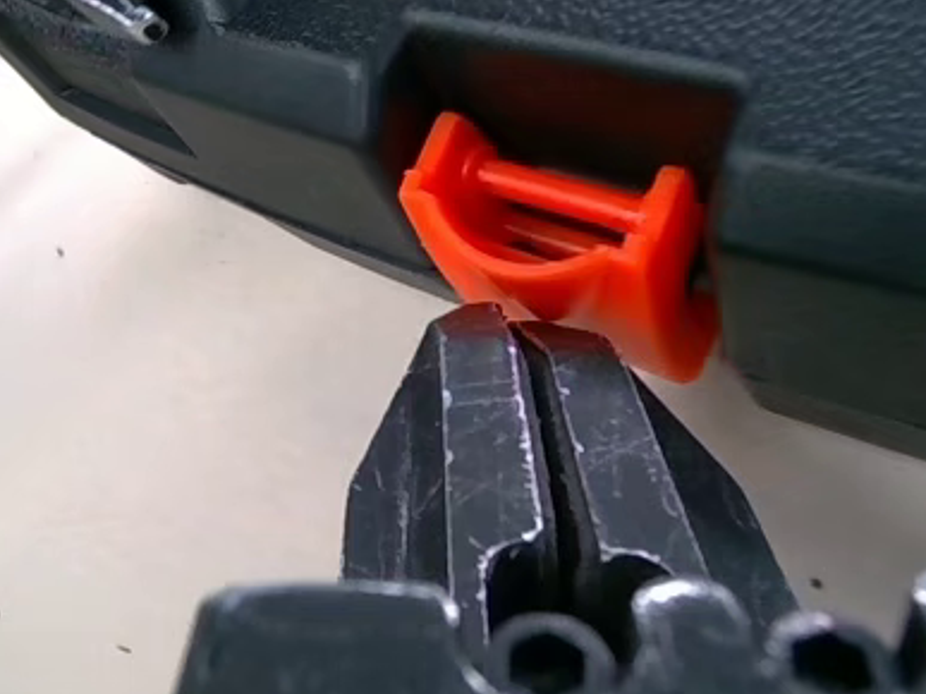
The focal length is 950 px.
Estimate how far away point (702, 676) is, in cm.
5.0
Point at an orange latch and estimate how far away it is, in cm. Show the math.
Location: (563, 235)
Opposite edges: (408, 170), (693, 281)
Span in the image = √((693 − 408)² + (281 − 170)²) = 306 px
True span ≈ 3.0 cm
Depth = focal length × true span / span in the image = 950 × 3.0 / 306 = 9.3 cm
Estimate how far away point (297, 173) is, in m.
0.11
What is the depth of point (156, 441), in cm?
15.3
